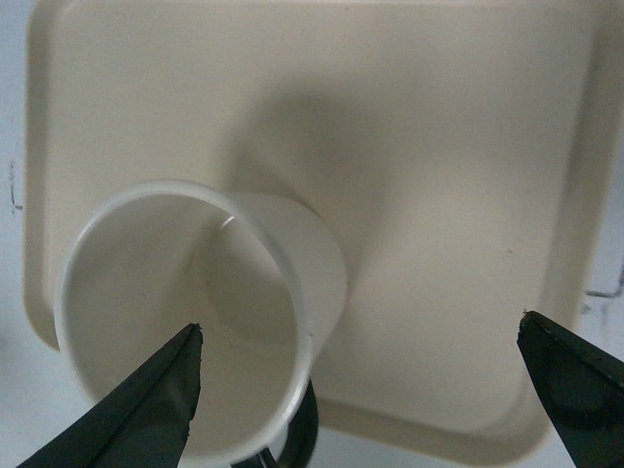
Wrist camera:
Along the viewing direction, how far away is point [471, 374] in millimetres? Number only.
184
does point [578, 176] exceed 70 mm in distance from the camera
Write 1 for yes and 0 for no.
1
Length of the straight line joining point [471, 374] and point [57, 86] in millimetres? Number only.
285
